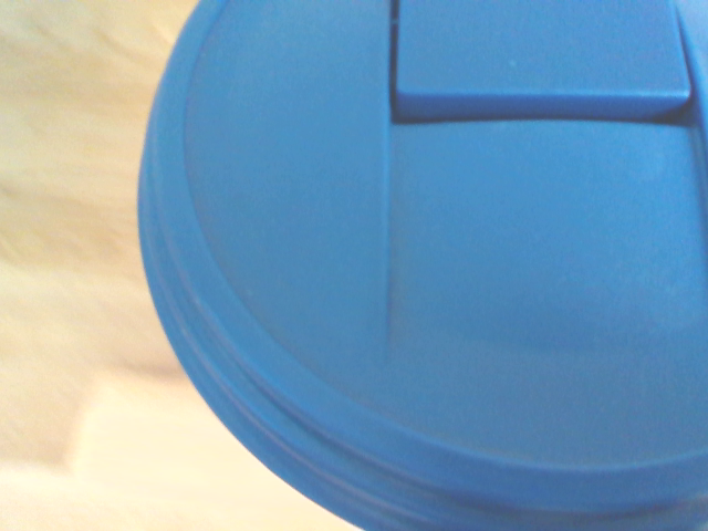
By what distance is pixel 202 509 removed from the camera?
30.9 cm

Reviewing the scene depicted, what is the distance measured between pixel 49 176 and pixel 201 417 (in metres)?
0.158

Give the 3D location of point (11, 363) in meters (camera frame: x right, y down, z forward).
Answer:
(-0.165, 0.050, 0.326)

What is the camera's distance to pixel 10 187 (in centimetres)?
36.2

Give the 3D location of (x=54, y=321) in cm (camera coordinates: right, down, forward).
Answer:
(-14.9, 3.1, 33.6)

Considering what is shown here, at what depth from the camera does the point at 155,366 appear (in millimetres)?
333

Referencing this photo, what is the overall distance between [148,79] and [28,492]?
23.5 centimetres

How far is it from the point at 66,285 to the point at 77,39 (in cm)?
16.0

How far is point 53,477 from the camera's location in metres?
0.308

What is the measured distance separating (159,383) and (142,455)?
3.4 centimetres

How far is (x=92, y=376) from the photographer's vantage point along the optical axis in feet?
1.076

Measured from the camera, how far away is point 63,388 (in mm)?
324

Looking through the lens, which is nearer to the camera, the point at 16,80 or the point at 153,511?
the point at 153,511

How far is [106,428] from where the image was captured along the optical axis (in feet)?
1.046

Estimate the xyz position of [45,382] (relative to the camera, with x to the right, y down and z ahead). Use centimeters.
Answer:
(-14.8, 5.9, 32.4)

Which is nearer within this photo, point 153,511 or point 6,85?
point 153,511

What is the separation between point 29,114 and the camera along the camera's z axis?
382mm

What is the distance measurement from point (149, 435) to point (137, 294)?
0.236ft

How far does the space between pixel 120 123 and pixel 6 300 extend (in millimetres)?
117

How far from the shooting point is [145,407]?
1.065ft
